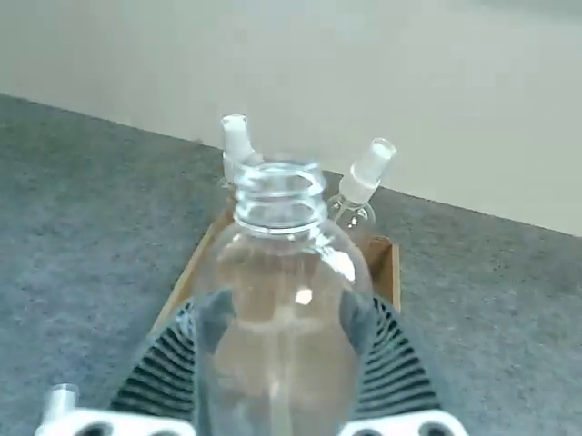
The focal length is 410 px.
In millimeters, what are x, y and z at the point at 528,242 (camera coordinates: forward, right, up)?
(430, 237, -25)

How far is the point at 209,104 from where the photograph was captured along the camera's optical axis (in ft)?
1.59

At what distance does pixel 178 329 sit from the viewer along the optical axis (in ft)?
0.34

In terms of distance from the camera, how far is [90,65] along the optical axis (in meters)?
0.50

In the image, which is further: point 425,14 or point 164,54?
point 164,54

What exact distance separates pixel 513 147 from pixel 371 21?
0.615ft

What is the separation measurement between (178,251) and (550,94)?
366 millimetres

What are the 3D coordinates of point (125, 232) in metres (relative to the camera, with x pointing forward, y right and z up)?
(0.377, -0.161, -0.013)

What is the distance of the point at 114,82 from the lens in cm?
50.5

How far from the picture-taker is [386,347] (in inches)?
3.84

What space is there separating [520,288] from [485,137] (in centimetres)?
15.1

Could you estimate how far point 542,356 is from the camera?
1.048 ft

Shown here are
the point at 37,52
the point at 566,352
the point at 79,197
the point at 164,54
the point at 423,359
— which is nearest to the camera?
the point at 423,359

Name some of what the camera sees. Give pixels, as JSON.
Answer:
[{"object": "bottle", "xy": [277, 300]}]

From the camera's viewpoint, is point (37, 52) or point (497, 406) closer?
point (497, 406)

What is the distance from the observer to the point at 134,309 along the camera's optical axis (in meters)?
0.31

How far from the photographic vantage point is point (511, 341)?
32.7cm

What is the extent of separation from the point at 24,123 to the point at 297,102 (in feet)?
1.12
